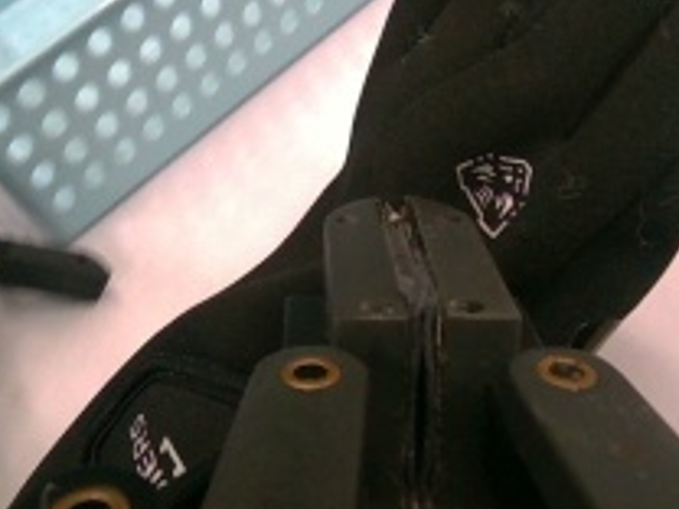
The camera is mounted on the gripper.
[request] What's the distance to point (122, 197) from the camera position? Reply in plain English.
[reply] The z-distance from the camera to point (122, 197) is 29.8 cm.
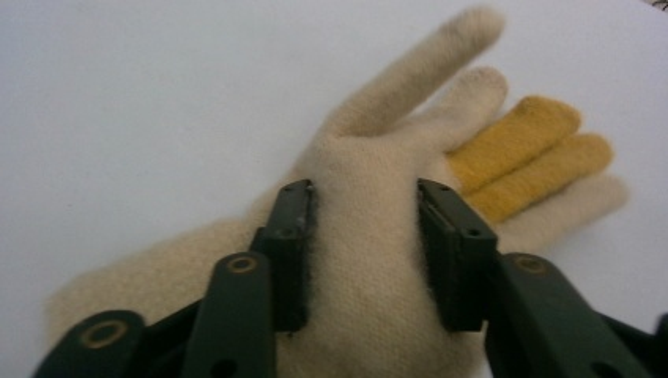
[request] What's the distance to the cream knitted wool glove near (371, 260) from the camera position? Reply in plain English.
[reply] The z-distance from the camera to the cream knitted wool glove near (371, 260) is 7.8 cm.
